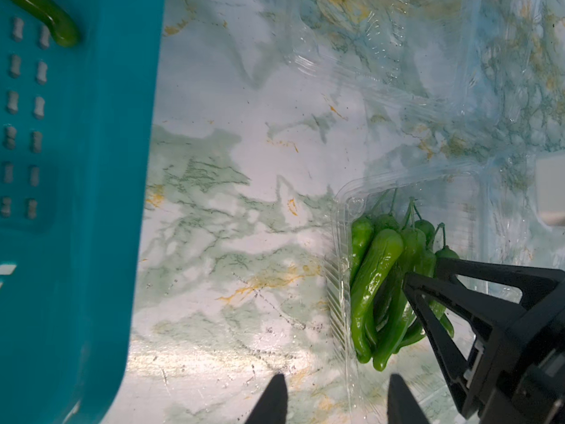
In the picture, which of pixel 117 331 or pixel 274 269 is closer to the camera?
pixel 117 331

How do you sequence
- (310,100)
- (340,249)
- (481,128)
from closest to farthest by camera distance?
(310,100)
(340,249)
(481,128)

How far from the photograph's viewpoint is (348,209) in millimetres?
237

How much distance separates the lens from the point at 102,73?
0.09 m

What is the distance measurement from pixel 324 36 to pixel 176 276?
18.0cm

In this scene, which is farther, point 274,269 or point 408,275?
point 274,269

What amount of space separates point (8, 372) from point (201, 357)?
0.12 metres

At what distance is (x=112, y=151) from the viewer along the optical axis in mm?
89

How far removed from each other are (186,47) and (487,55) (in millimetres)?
267

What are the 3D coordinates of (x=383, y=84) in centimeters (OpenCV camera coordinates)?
(8.1, -9.4, 23.4)

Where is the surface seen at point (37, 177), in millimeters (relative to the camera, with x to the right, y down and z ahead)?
(-120, -16, 173)

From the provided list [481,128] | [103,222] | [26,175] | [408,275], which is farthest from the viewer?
[481,128]

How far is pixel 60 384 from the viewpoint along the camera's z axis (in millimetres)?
99

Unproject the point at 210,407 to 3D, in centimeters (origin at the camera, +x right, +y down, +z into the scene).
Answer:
(-4.8, 12.8, 21.8)

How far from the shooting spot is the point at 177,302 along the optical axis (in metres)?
0.20

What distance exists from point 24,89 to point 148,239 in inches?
3.40

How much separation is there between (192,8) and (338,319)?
223mm

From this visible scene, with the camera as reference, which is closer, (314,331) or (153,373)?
(153,373)

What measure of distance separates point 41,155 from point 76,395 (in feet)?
0.41

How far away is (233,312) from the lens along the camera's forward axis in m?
0.21

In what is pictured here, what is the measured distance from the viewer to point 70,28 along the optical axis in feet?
0.54

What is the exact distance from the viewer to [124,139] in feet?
0.29

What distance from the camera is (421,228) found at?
0.24 m
